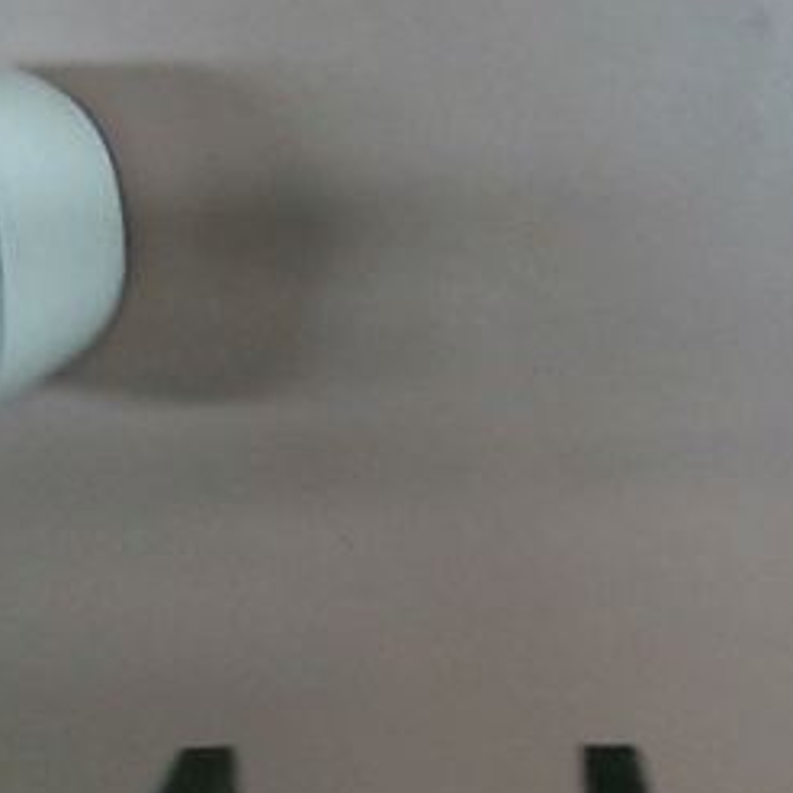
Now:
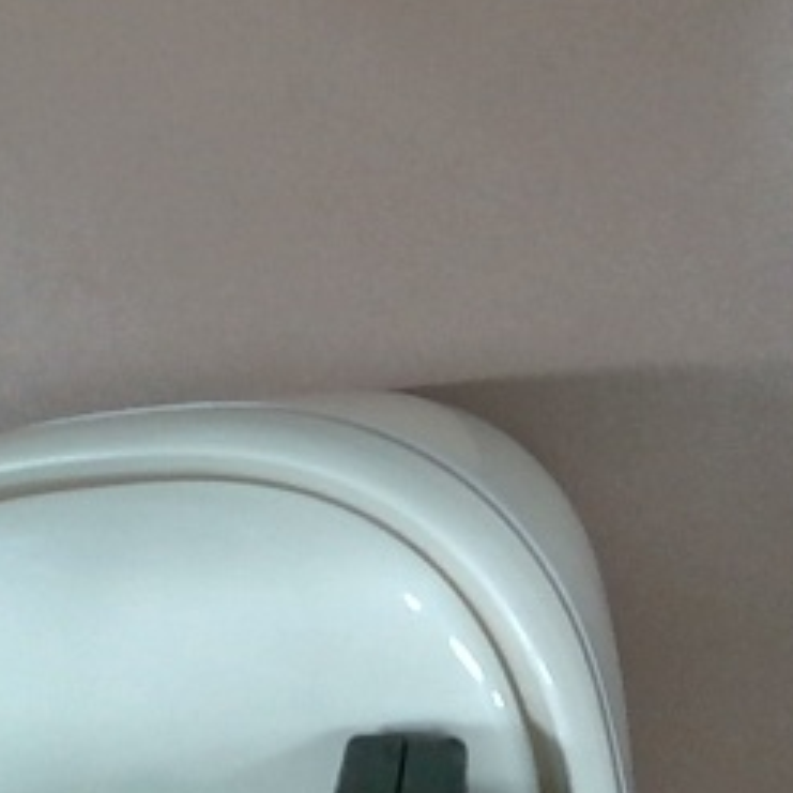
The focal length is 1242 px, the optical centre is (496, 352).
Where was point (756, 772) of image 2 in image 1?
[217, 279]
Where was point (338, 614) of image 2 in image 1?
out of view
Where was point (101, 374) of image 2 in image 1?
out of view
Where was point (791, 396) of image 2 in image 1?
[239, 61]
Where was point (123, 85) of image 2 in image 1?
out of view
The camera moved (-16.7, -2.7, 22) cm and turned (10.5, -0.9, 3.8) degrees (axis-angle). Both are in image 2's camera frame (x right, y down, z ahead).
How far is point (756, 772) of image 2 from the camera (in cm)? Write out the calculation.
In image 1: (217, 279)
Lens distortion: small
Corrected for the turn = (217, 279) rotated by (-10.5, 0.9, -3.8) degrees = (239, 525)
Parallax in x = 239 − 756 = -517 px
Pixels from centre = 239 − 496 = -257 px
Depth = (focal length × move right − pixels from centre × move ahead) ÷ parallax = (1242 × (-16.7) − (-257) × 22) ÷ (-517) = (-20741.4 − (-5654)) ÷ (-517) = -15087.4 ÷ (-517) = 29.2 cm
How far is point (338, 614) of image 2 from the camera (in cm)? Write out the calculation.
In image 1: out of view, so can't triangulate
Depth ≈ 15.3 cm
